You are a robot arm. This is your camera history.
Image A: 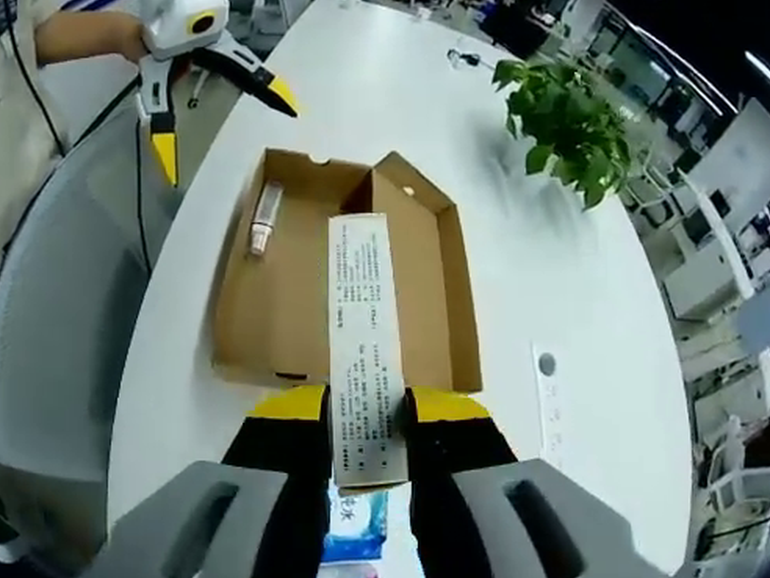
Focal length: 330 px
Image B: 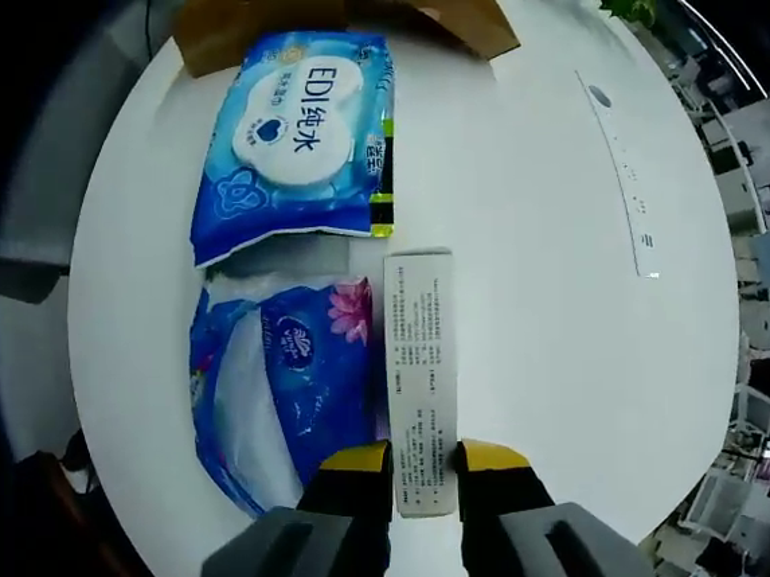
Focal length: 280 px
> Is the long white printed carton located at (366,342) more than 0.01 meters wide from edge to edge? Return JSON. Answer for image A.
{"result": true}
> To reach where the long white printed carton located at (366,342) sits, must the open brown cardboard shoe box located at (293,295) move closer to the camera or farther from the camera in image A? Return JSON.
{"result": "closer"}
